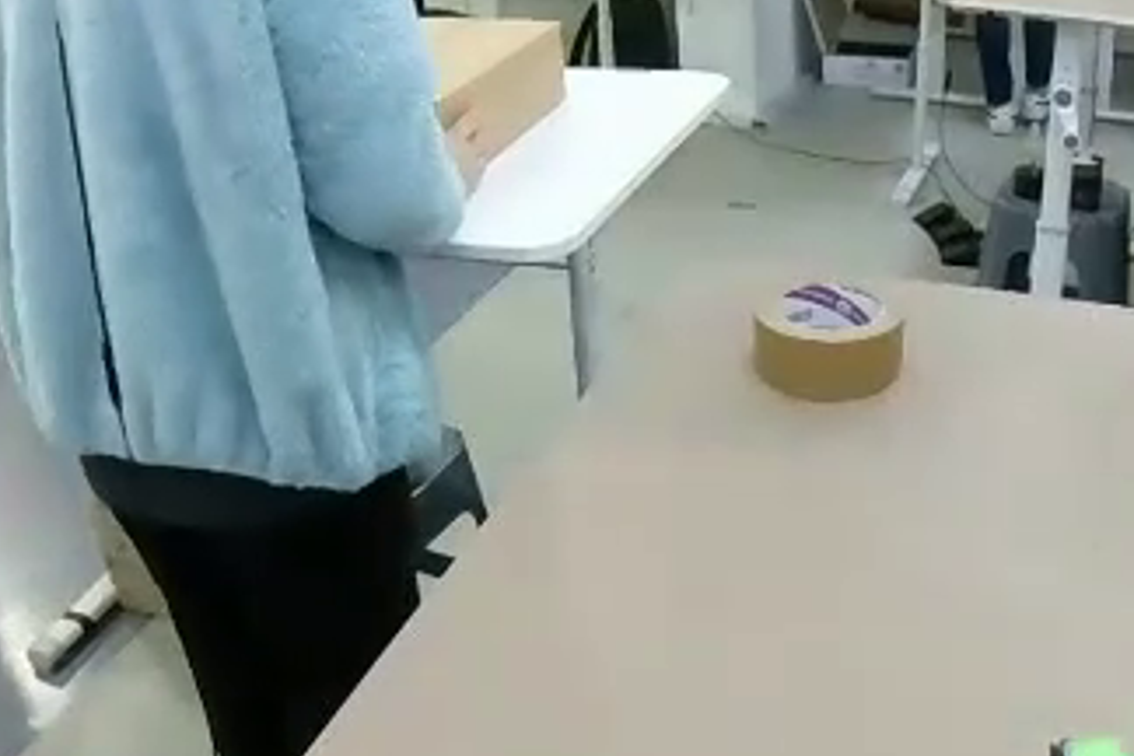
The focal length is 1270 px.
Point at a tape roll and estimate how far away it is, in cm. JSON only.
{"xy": [831, 337], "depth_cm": 85.4}
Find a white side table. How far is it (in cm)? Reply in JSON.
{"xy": [600, 155], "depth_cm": 136.9}
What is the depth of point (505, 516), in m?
0.785
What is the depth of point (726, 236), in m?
3.443
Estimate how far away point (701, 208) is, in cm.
364.0
